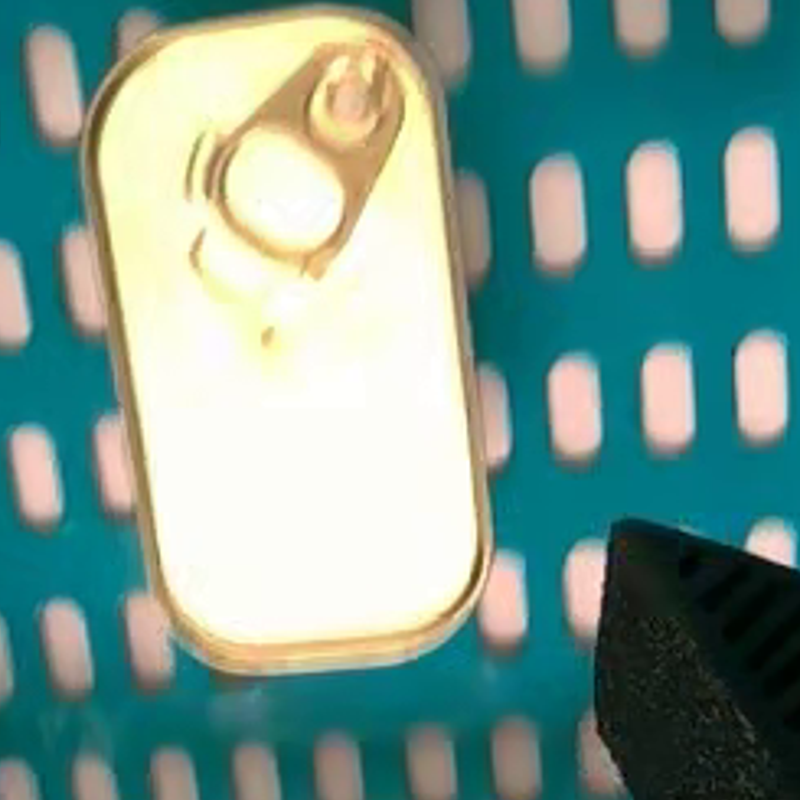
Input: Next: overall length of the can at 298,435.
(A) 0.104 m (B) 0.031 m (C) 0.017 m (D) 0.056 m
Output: A
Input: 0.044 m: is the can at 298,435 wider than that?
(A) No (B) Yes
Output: B
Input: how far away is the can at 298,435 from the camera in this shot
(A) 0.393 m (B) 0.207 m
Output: B
